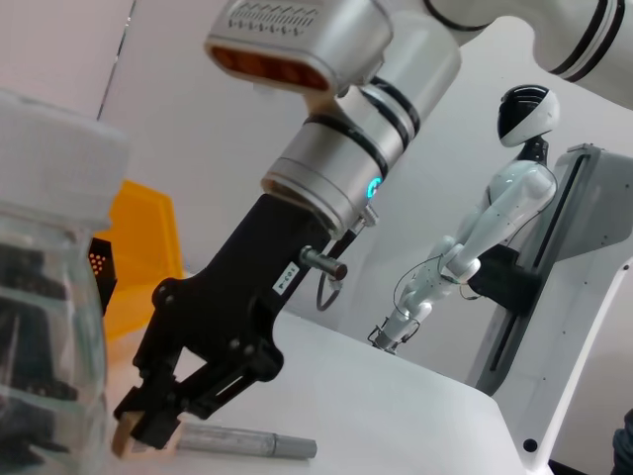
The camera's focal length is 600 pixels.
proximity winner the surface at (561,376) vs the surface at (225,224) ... the surface at (225,224)
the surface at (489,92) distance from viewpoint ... 242.6 centimetres
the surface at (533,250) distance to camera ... 198.5 centimetres
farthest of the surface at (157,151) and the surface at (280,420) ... the surface at (157,151)
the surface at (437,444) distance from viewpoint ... 50.9 centimetres
